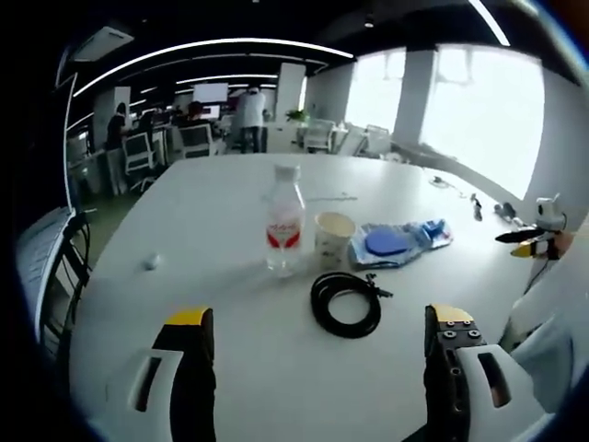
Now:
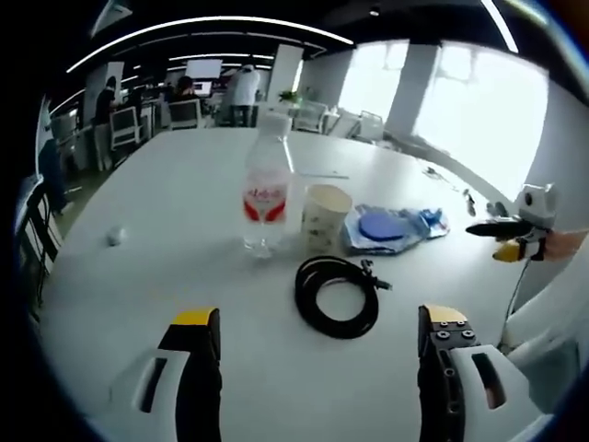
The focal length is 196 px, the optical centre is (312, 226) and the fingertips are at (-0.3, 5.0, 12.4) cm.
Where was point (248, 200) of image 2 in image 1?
[270, 232]
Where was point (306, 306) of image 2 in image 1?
[320, 314]
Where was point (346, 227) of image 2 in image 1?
[353, 247]
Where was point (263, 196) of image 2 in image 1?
[282, 229]
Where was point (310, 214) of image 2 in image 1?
[321, 239]
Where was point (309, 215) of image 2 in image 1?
[320, 240]
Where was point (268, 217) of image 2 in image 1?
[286, 244]
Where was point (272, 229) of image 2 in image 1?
[291, 253]
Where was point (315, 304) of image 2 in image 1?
[327, 312]
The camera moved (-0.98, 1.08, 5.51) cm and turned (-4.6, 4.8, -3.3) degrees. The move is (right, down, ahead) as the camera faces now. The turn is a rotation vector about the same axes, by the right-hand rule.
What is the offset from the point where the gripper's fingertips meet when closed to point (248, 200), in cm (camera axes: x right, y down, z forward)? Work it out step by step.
Same point in image 1: (270, 232)
Lens distortion: too large to triangulate
Estimated depth ≈ 19.7 cm
Right of the camera ≈ -6.7 cm
Down from the camera ≈ -2.8 cm
From the fingertips = (right, down, depth) - fingertips = (-6.7, -2.8, 19.7) - (-0.3, 5.0, 12.4) = (-6.4, -7.8, 7.3) cm
Between the fingers? no
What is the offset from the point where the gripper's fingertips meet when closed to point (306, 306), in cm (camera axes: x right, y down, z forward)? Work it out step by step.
Same point in image 1: (320, 314)
Lens distortion: too large to triangulate
Estimated depth ≈ 20.5 cm
Right of the camera ≈ -0.7 cm
Down from the camera ≈ 8.9 cm
From the fingertips = (right, down, depth) - fingertips = (-0.7, 8.9, 20.5) - (-0.3, 5.0, 12.4) = (-0.4, 3.9, 8.1) cm
Between the fingers? no
